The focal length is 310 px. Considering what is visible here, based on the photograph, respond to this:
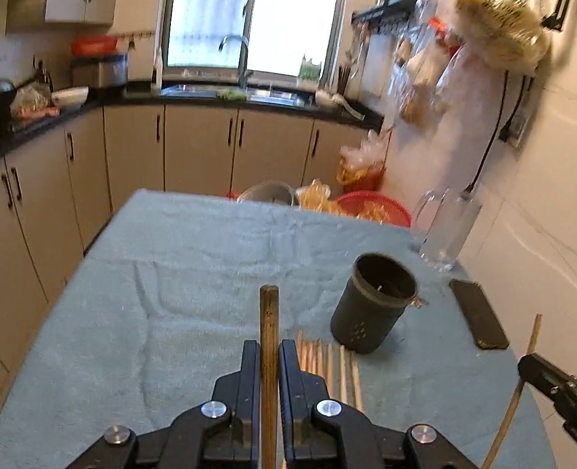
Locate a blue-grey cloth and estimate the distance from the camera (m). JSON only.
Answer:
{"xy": [189, 277], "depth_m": 0.412}

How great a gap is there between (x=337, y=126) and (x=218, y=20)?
3.838 feet

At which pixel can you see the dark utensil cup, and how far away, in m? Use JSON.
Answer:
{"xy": [373, 310], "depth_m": 0.317}

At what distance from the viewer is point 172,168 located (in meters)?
1.537

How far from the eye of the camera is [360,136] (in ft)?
4.881

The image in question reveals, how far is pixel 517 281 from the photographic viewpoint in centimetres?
53.9

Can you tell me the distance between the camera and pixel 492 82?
593 mm

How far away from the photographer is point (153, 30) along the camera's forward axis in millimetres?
1541

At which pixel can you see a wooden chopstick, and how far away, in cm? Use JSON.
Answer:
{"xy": [268, 317], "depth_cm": 11.2}

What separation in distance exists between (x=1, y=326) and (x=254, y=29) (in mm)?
2116

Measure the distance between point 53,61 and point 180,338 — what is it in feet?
6.545

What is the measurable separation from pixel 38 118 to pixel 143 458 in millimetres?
1445

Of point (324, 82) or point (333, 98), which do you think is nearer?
point (333, 98)

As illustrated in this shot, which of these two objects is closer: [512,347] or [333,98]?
[512,347]

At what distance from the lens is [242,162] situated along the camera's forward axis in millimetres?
1544

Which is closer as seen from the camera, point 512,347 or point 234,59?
point 512,347

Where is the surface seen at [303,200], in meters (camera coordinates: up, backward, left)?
(0.106, -0.971, -0.049)

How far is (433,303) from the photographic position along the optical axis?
470 millimetres

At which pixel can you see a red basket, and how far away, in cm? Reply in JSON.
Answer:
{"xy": [375, 207], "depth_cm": 105.3}

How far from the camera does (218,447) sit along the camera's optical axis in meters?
0.062

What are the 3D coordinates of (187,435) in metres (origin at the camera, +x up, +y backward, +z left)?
(-0.049, -0.061, 0.024)
